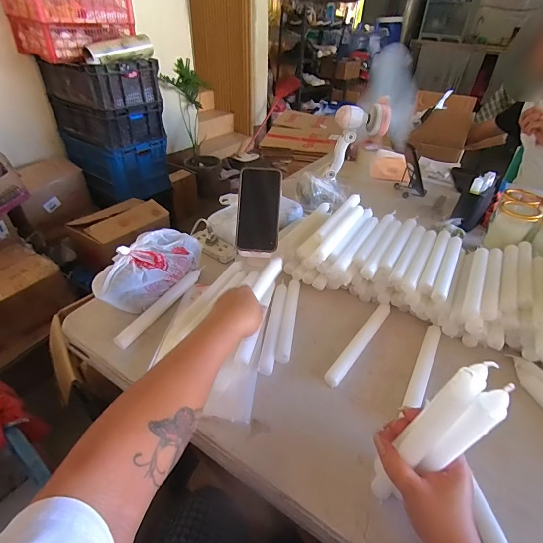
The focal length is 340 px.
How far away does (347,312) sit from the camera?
2.008 ft

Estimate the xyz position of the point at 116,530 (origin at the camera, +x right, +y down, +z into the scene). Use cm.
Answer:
(-12.7, 21.2, 27.6)

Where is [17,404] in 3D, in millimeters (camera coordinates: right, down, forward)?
(-449, 234, 597)

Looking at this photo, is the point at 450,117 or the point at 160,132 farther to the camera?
the point at 160,132

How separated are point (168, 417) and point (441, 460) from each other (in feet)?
0.86

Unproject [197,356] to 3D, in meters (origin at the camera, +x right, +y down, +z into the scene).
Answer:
(-0.084, 0.096, 0.383)

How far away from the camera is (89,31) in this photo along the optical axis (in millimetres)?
1737

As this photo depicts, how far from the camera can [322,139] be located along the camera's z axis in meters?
1.74

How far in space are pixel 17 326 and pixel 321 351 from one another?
1.12 metres

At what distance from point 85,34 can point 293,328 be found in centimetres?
199.9

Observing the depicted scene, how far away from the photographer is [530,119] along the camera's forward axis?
967 mm

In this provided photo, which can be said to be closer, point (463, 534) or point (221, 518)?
point (463, 534)

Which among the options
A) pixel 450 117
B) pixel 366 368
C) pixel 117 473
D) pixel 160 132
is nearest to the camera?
pixel 117 473

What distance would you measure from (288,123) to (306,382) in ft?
6.05

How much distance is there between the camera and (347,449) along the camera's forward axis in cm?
42.4

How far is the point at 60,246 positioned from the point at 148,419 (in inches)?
70.87

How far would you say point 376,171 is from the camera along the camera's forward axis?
1.12m

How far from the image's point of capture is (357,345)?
0.53m

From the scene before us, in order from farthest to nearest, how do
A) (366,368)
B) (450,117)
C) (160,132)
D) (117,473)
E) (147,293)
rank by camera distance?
1. (160,132)
2. (450,117)
3. (147,293)
4. (366,368)
5. (117,473)

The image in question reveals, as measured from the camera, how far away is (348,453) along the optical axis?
420 millimetres

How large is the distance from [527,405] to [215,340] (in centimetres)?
43.6

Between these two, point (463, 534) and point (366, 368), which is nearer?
point (463, 534)

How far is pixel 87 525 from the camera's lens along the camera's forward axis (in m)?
0.24
